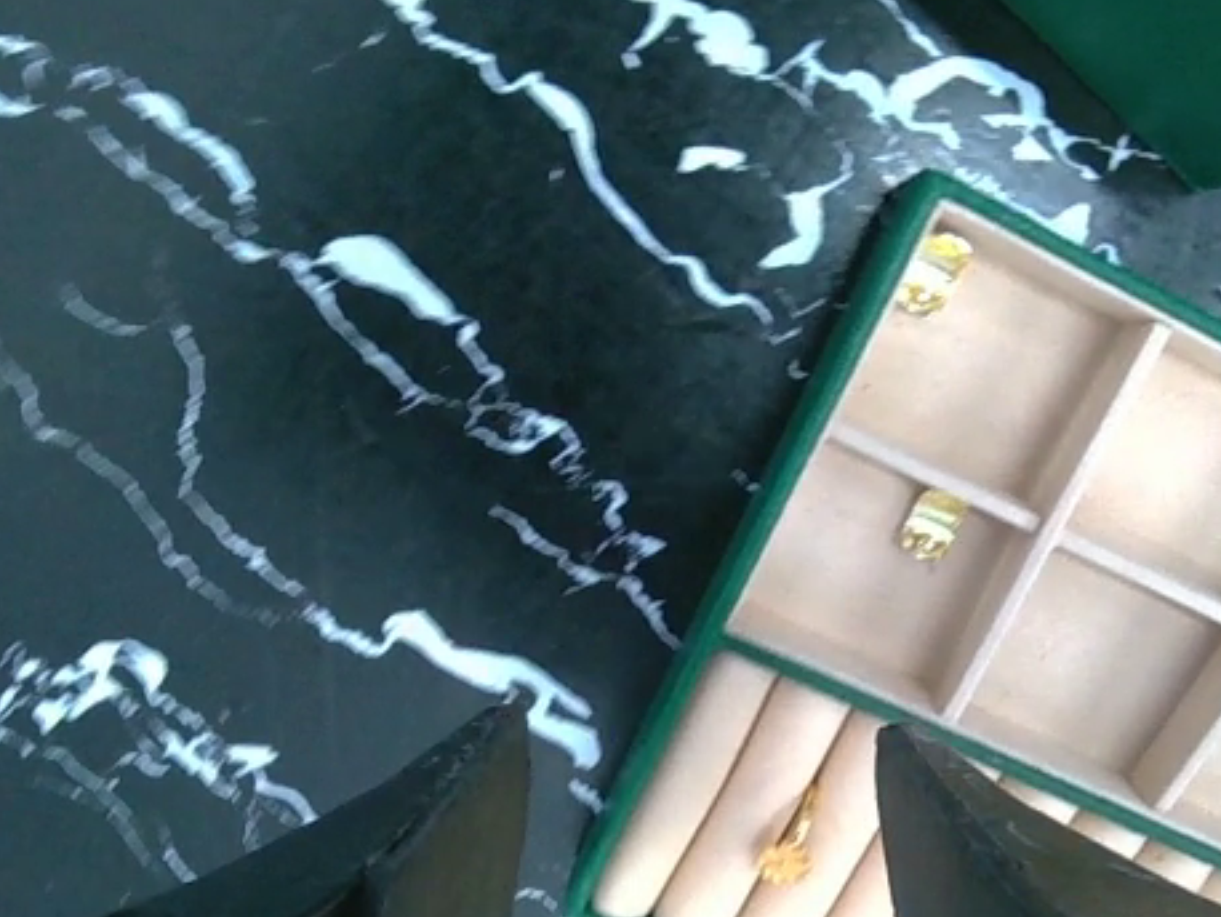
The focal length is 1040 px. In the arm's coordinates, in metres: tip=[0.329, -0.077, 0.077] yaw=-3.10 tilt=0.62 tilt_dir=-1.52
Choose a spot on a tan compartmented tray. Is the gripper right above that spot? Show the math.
Tan compartmented tray: at (1198, 465)
Where the gripper would land: (712, 652)
Gap right in the image: about 0.093 m
Gap up in the image: about 0.034 m
Image right, in the arm's axes = (cos(yaw), sin(yaw)) = (cos(-3.10), sin(-3.10)) = (-0.999, -0.042)
Image up, in the arm's axes = (-sin(yaw), cos(yaw)) = (0.042, -0.999)
Move = gap right * image right + gap up * image up = 0.093 * (-0.999, -0.042) + 0.034 * (0.042, -0.999) = (-0.091, -0.038) m
Target = tip + move = (0.329, -0.077) + (-0.091, -0.038) = (0.238, -0.115) m
Distance to move = sqrt((-0.091)^2 + (-0.038)^2) = 0.099 m
Lined up (within 0.02 m)? 0.099 >= 0.02, so no
